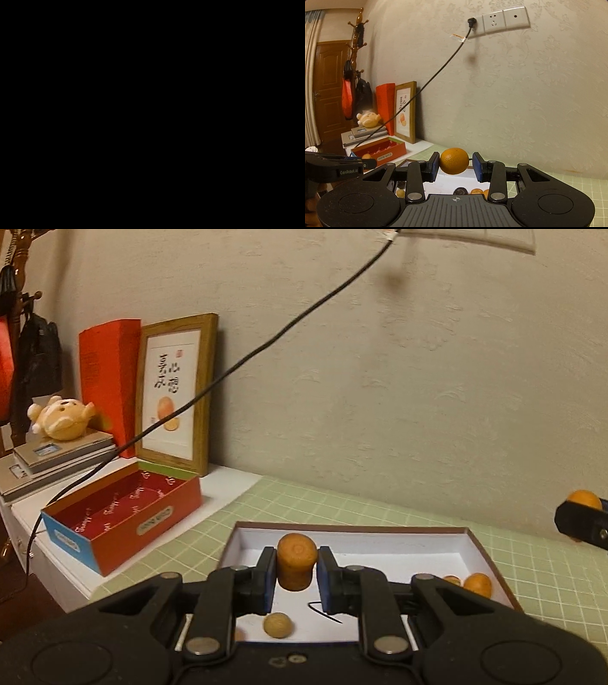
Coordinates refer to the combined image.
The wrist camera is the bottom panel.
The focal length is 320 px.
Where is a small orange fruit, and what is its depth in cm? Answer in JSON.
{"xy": [297, 566], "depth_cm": 13.7}
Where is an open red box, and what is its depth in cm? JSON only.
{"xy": [152, 525], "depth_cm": 42.8}
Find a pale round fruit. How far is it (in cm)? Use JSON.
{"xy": [278, 624], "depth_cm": 28.5}
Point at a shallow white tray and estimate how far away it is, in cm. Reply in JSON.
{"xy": [468, 556], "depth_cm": 38.7}
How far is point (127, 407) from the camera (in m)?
0.706
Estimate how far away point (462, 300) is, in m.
0.401
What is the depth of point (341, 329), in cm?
50.7
